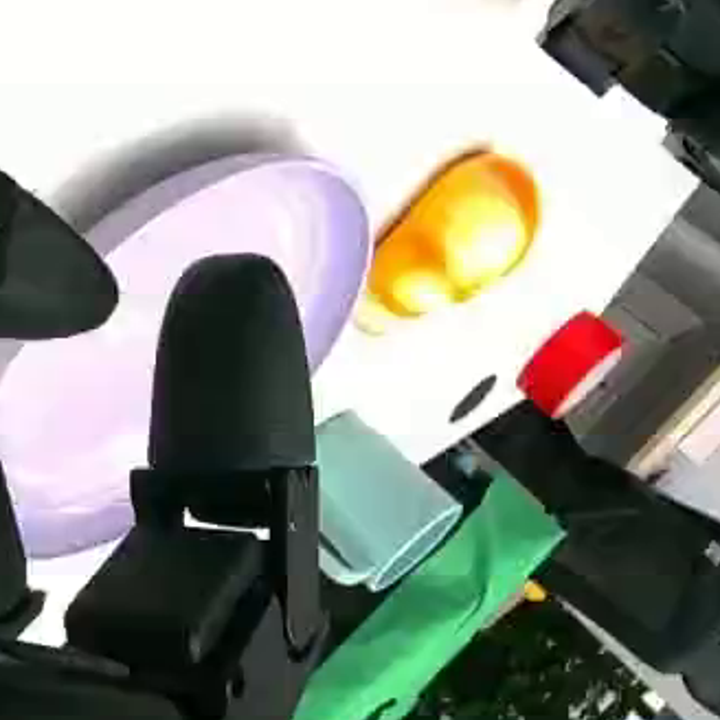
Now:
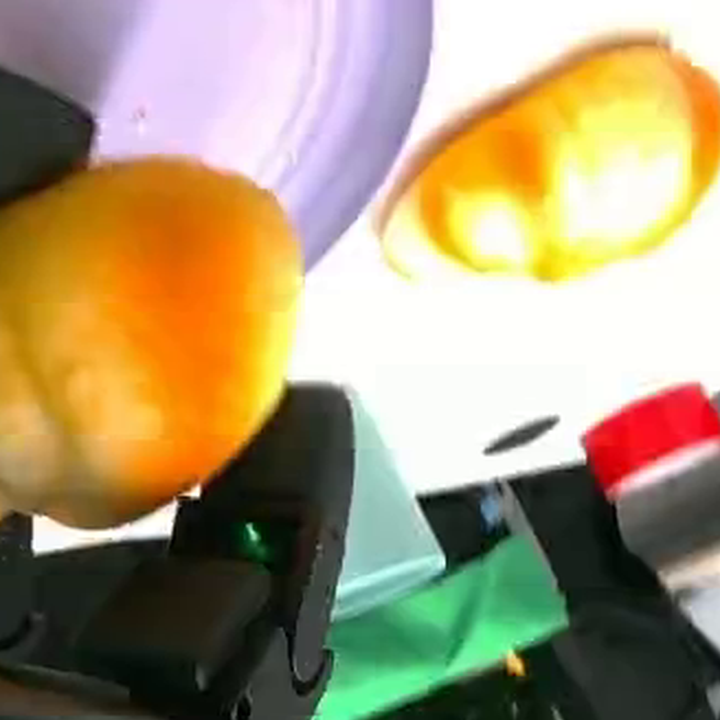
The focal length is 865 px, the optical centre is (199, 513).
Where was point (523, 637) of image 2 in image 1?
[533, 562]
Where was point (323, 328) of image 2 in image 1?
[327, 380]
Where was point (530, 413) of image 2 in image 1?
[475, 381]
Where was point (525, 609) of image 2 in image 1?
[527, 537]
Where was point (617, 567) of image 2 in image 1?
[589, 475]
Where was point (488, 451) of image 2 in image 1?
[453, 419]
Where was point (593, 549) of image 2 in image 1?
[562, 468]
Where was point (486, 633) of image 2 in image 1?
[502, 569]
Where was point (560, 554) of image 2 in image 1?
[536, 482]
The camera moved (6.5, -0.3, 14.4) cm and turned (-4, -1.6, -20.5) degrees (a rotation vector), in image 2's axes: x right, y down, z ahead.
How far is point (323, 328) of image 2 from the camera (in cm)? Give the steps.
In image 1: (327, 380)
Lens distortion: small
Corrected for the turn = (327, 380) rotated by (4, 1.6, 20.5) degrees = (403, 377)
Parallax in x = 403 - 323 = 80 px
Pixels from centre = 403 - 199 = 204 px
Depth = (focal length · move right - pixels from centre · move ahead) / parallax = (865 · 6.5 - 204 · 14.4) / 80 = (5622.5 - 2937.6) / 80 = 2684.9 / 80 = 33.6 cm
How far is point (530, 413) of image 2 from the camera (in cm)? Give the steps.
In image 1: (475, 381)
Lens distortion: small
Corrected for the turn = (475, 381) rotated by (4, 1.6, 20.5) degrees = (544, 430)
Parallax in y = 430 - 413 = 17 px
Pixels from centre = 430 - 513 = -83 px
Depth = (focal length · move down - pixels from centre · move ahead) / parallax = (865 · (-0.3) - (-83) · 14.4) / 17 = (-259.5 - (-1195.2)) / 17 = 935.7 / 17 = 55.0 cm
